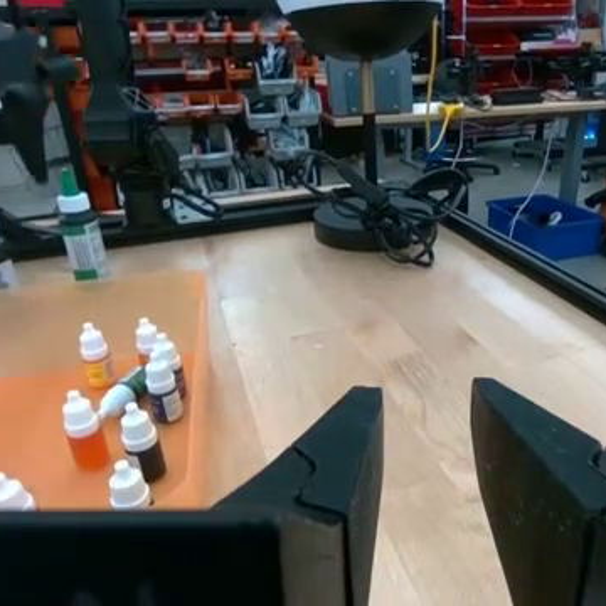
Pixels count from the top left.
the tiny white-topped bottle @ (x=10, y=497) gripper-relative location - Left 17.5 cm; down 11.0 cm; forward 10.1 cm.
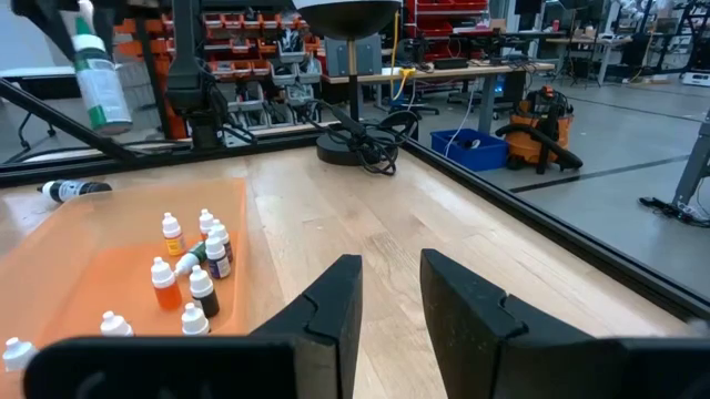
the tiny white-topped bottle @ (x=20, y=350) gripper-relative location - Left 23.0 cm; down 11.7 cm; forward 8.6 cm.
